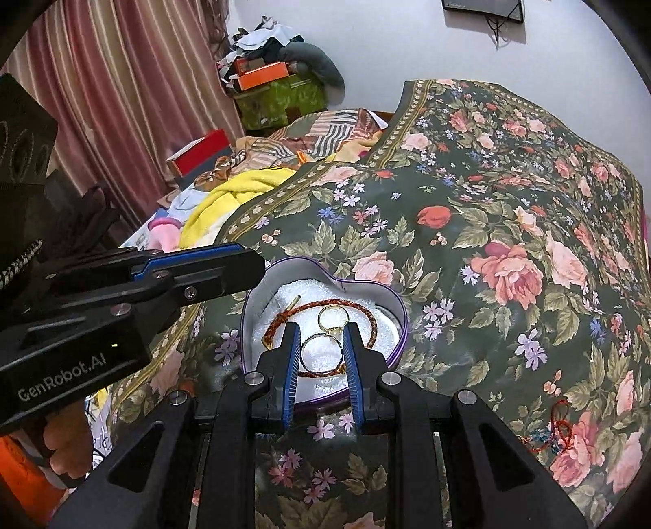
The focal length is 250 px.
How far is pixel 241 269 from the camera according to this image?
0.348ft

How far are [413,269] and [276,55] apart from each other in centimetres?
149.8

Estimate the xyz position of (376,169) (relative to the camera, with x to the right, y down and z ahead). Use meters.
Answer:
(0.067, -0.113, 0.262)

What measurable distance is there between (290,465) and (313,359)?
0.069 meters

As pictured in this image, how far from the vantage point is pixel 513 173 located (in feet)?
1.015

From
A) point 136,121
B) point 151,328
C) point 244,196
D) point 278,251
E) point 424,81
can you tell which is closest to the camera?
point 151,328

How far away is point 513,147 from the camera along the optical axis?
0.359 metres

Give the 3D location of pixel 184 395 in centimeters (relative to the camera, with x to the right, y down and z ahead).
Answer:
(-4.3, 4.1, 6.5)

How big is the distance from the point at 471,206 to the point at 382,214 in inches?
3.30

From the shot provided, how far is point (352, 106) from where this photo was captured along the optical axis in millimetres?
1412

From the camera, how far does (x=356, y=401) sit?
0.073 m

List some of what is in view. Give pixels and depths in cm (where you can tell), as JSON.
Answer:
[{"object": "heart-shaped tin", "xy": [401, 315], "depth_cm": 13.3}, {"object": "silver ring", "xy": [322, 348]}, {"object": "floral bedspread", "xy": [509, 228], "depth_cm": 16.1}, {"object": "braided bracelet", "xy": [368, 313]}]

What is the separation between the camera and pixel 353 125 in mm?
824

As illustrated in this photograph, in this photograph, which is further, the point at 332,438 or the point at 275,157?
the point at 275,157

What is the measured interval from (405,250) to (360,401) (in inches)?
5.59

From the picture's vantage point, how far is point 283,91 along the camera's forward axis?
1169mm

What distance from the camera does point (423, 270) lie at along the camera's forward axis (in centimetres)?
17.2

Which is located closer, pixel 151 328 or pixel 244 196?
pixel 151 328
